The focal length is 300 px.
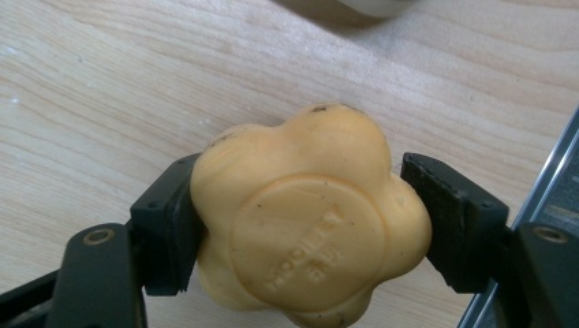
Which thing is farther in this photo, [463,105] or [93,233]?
[463,105]

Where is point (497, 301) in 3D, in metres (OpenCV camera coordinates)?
(0.047, 0.031, 0.067)

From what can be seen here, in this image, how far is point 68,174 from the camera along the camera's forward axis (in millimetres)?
122

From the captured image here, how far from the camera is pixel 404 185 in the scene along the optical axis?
7.3cm

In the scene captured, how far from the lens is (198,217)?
0.264 ft

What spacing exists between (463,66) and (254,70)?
0.085 m

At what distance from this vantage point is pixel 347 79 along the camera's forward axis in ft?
0.394

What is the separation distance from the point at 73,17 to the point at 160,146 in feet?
0.189

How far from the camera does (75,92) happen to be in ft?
0.382

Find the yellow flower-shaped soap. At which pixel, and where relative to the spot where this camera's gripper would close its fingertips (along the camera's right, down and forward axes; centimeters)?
(306, 219), offset (-0.5, 0.5, -4.8)

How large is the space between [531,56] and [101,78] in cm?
17.4

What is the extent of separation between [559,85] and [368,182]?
0.119 m

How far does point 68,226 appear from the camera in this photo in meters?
0.126

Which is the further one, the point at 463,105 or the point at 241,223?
the point at 463,105

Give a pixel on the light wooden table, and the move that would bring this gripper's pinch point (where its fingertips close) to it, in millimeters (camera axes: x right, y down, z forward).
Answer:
(137, 88), offset (-69, -37, 5)

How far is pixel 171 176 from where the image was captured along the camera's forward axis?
0.078 metres

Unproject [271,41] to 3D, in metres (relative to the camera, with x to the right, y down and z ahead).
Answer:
(-0.007, -0.048, 0.116)

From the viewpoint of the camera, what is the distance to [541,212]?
132 mm
